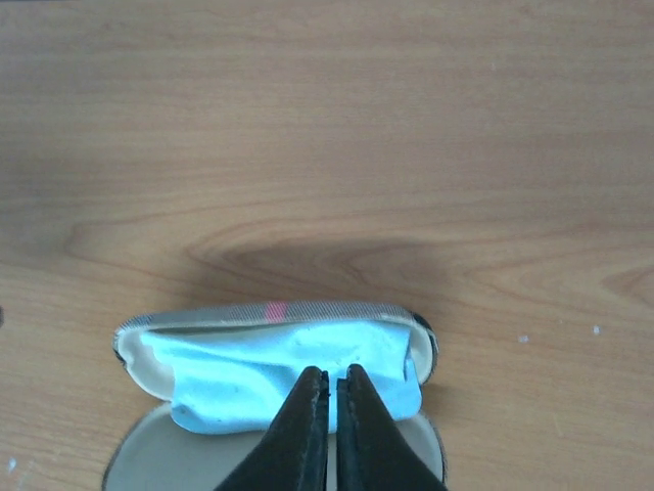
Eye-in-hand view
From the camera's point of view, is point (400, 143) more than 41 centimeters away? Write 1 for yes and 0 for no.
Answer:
0
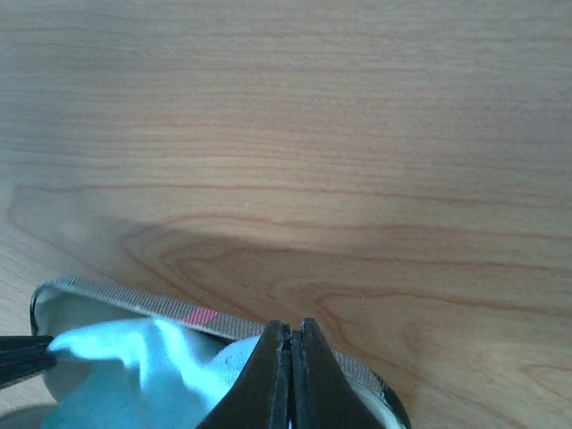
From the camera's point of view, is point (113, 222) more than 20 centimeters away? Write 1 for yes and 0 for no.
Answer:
0
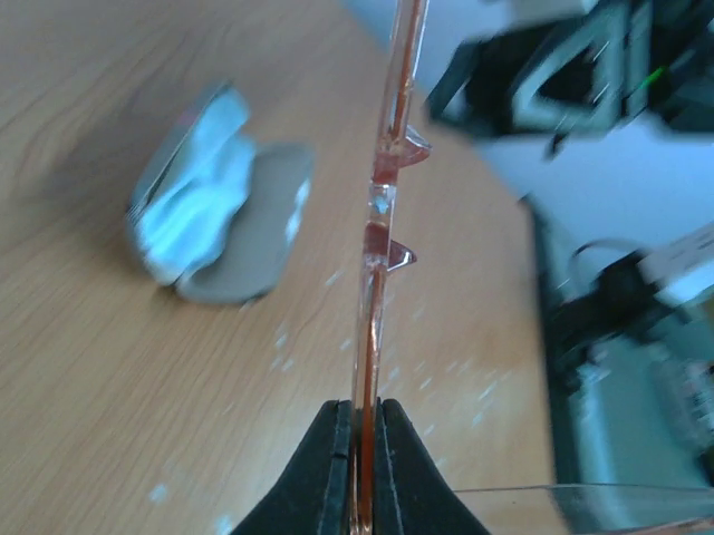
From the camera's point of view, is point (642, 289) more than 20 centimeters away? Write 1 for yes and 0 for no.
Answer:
1
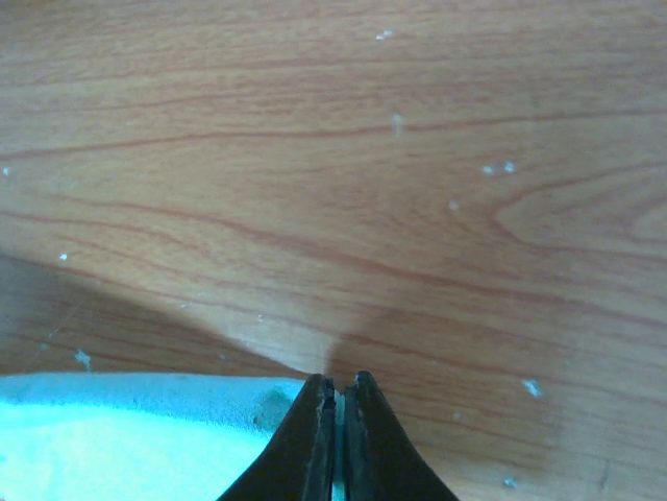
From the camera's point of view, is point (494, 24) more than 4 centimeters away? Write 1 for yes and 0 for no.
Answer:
1
